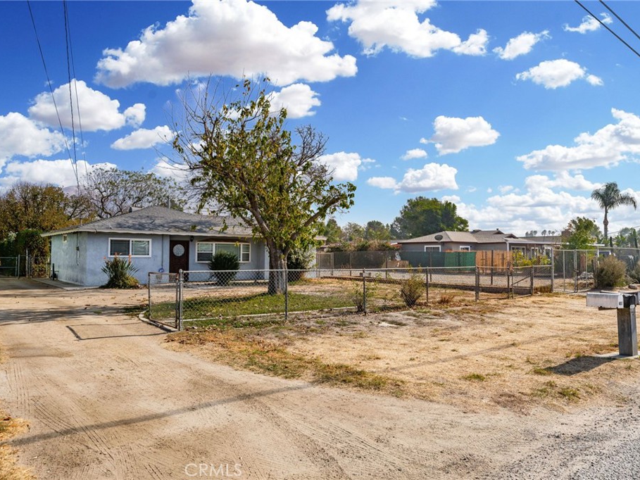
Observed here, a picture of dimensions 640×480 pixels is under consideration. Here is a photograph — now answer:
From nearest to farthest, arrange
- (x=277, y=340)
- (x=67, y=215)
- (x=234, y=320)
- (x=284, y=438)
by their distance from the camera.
(x=284, y=438)
(x=277, y=340)
(x=234, y=320)
(x=67, y=215)

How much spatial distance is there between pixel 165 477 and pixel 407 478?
74.1 inches

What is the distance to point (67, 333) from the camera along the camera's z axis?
968cm

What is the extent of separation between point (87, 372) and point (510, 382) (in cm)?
589

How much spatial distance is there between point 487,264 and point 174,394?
1259 inches

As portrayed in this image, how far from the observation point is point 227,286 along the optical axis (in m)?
20.2

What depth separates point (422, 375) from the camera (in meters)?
6.43

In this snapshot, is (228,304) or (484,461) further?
(228,304)

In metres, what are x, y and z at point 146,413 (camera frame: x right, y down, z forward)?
(-1.86, 1.87, 4.98)

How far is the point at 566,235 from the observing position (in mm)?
37768

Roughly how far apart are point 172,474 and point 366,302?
32.4 feet

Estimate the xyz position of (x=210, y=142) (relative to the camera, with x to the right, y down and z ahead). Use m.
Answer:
(-3.57, -3.17, 14.99)

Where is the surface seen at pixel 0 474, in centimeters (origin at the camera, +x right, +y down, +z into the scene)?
(-246, 180, 359)

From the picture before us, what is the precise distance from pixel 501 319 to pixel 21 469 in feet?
35.3

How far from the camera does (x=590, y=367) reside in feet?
22.6

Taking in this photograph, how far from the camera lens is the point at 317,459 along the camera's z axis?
12.8 ft

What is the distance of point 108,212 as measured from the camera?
165ft

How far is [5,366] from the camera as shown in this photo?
6.96 metres

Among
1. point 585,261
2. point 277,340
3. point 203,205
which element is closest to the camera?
point 277,340

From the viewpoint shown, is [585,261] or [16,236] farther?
[16,236]

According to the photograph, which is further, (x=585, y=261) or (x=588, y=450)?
(x=585, y=261)

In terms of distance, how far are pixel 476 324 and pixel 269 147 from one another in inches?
348

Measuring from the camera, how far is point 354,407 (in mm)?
5161
